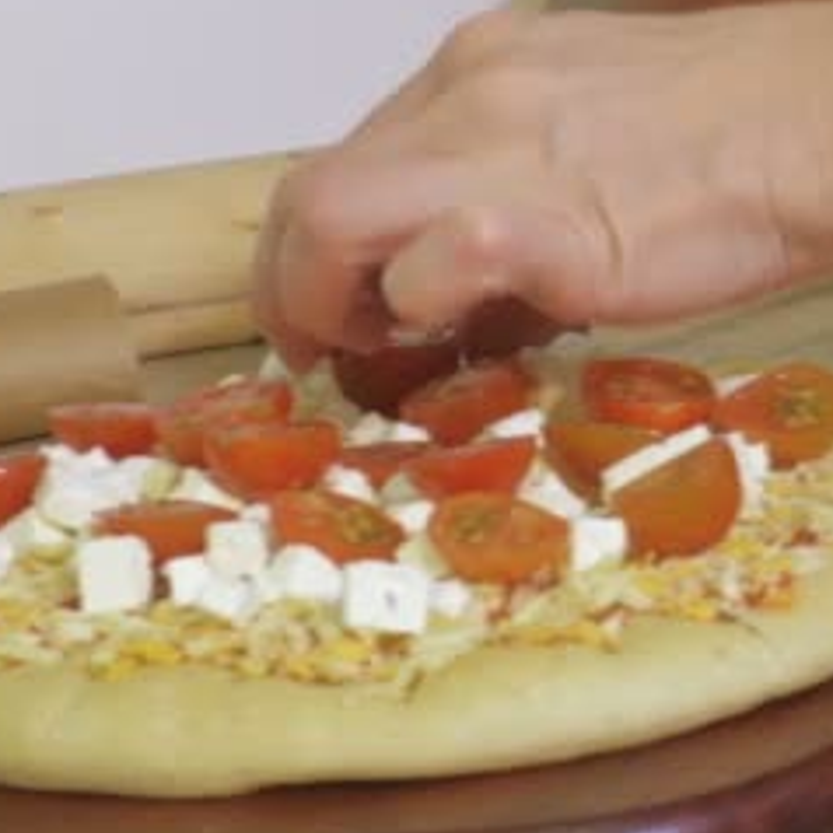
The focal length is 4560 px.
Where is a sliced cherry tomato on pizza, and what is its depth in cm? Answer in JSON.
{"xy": [498, 537], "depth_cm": 98.7}
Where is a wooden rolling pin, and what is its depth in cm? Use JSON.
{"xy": [89, 239], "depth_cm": 133.9}
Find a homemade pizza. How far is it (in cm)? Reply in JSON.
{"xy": [390, 572], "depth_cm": 97.2}
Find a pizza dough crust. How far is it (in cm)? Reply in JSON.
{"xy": [358, 719], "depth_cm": 93.2}
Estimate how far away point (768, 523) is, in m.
1.026
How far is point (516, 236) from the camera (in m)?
1.048
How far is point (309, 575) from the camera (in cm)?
98.1
